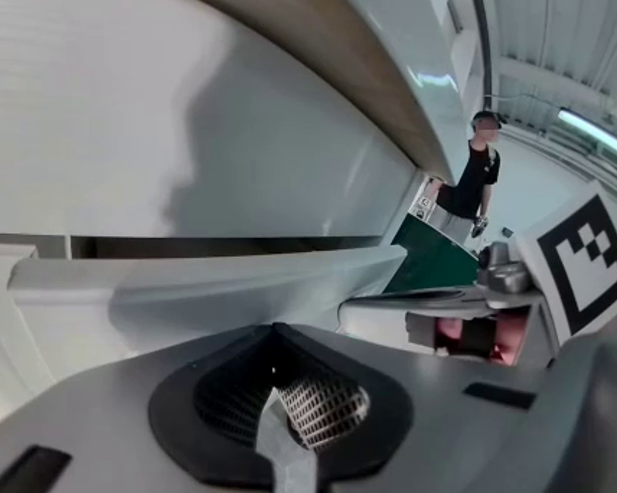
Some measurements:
What depth does the camera see the surface at [289, 165] at?
=> Around 108 mm
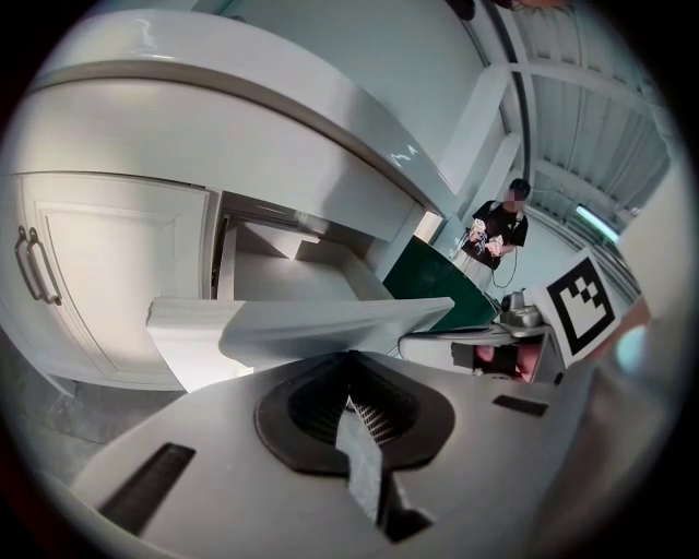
What depth does the camera see the surface at [402, 187] at?
=> Around 225 mm
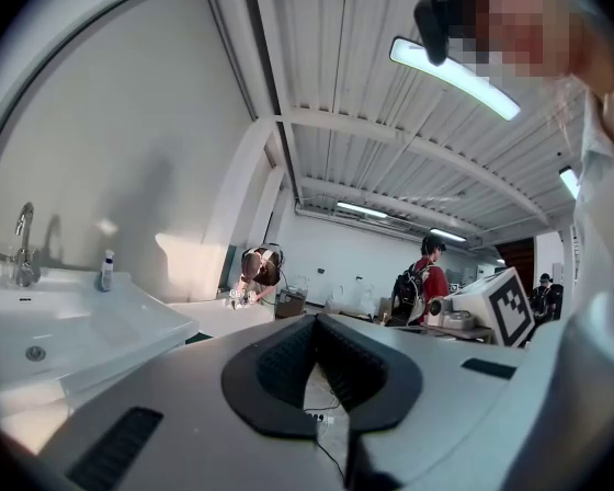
What depth does the camera see the surface at [236, 190] at?
=> Around 1463 mm
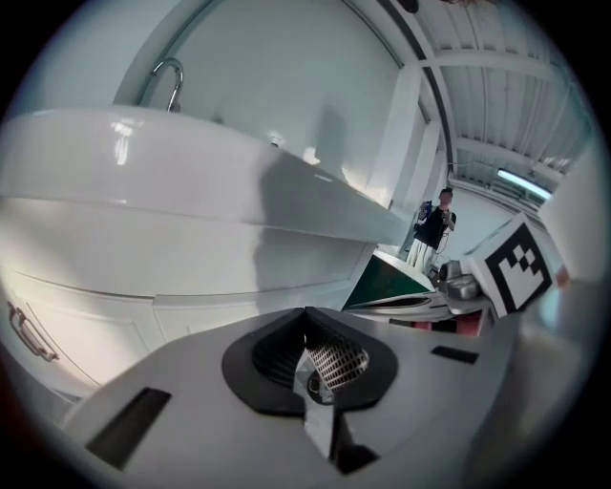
What depth does the camera see the surface at [304, 123] at?
=> Around 631 mm
